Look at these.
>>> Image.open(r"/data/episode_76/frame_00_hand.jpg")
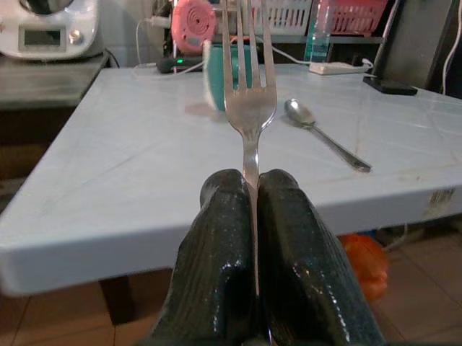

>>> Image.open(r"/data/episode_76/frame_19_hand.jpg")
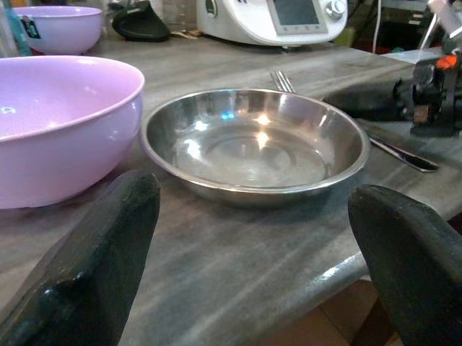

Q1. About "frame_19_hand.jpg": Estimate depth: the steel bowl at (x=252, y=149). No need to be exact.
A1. about 241 millimeters

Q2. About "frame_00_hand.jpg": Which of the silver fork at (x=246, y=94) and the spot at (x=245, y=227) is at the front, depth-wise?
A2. the spot at (x=245, y=227)

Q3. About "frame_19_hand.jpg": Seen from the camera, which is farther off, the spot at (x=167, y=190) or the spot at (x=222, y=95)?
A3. the spot at (x=222, y=95)

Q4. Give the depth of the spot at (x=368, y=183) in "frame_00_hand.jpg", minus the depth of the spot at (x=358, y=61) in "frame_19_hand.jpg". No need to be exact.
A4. -244 millimeters

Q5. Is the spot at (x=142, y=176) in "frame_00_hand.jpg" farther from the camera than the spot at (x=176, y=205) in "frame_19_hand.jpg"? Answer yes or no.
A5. yes

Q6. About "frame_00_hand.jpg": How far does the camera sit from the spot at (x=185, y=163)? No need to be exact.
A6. about 304 millimeters

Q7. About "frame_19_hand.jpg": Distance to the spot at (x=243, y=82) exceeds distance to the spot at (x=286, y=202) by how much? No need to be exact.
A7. about 222 millimeters

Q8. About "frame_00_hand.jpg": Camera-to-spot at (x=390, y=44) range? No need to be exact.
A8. about 1047 millimeters

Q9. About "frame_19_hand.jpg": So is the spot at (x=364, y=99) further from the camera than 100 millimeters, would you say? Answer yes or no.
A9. yes

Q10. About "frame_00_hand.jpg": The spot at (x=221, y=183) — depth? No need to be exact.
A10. about 85 millimeters

